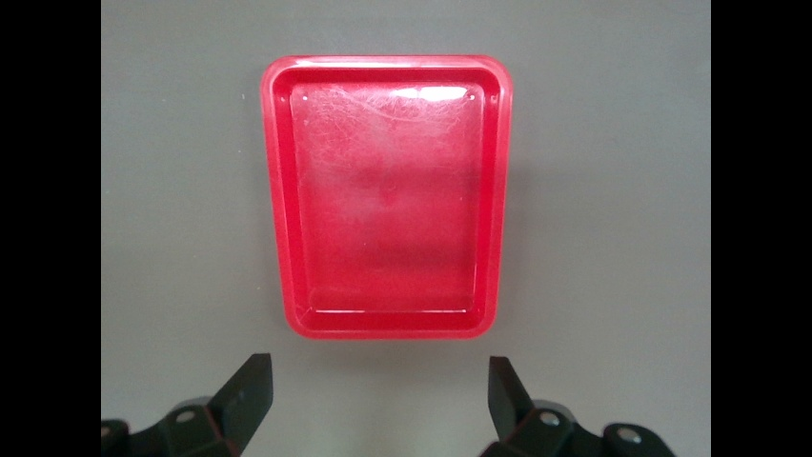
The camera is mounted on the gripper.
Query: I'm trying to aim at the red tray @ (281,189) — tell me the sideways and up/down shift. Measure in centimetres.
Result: Left: 12.9 cm / up: 7.5 cm.
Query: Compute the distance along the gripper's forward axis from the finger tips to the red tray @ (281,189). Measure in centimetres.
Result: About 26.1 cm.
